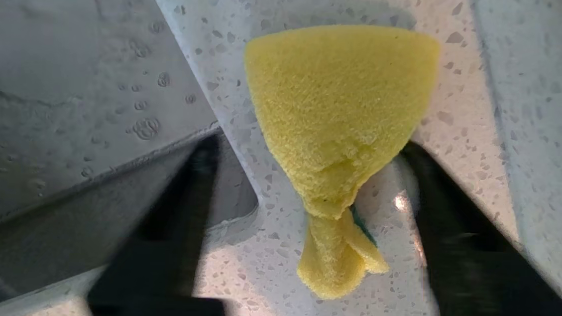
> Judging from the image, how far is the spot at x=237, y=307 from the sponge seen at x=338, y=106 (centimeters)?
11.7 cm
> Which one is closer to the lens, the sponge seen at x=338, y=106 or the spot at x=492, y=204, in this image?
The sponge seen at x=338, y=106
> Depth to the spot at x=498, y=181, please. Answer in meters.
0.131 m
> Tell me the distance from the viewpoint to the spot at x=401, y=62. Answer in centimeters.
10.1 cm
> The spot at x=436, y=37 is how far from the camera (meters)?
0.112 m
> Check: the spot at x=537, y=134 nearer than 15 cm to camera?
Yep
